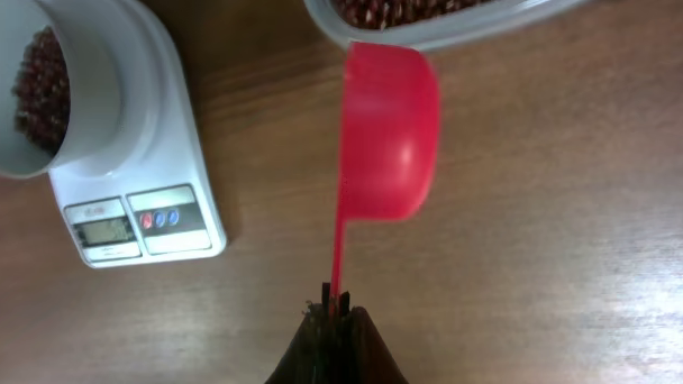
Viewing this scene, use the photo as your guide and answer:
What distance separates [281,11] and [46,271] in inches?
14.09

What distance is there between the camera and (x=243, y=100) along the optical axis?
0.910 ft

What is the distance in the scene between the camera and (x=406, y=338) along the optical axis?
0.27m

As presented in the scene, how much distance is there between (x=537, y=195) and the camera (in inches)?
9.07

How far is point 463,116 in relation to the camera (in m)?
0.23

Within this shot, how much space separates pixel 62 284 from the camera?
0.37m

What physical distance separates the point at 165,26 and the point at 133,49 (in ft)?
0.15

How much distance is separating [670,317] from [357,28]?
0.831 feet

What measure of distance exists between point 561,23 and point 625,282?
164 millimetres

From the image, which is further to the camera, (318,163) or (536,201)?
(318,163)

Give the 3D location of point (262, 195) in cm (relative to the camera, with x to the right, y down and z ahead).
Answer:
(-6.2, 0.3, 28.8)

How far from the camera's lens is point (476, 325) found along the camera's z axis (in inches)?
10.11

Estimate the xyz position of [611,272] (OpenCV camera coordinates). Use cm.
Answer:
(17.0, 5.1, 22.6)

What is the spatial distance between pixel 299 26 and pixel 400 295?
0.21m

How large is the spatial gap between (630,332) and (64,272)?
1.598ft

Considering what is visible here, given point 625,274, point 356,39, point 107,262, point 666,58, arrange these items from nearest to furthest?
point 356,39 < point 666,58 < point 625,274 < point 107,262

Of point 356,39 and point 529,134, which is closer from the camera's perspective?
point 356,39

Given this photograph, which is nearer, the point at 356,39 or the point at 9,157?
the point at 356,39

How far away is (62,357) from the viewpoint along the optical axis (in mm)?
395

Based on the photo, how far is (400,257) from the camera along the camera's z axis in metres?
0.26

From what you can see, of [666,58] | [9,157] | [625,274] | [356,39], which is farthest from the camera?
[9,157]

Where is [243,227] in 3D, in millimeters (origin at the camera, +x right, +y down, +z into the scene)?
(-80, 29, 298)

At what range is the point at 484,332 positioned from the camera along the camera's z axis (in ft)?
0.84
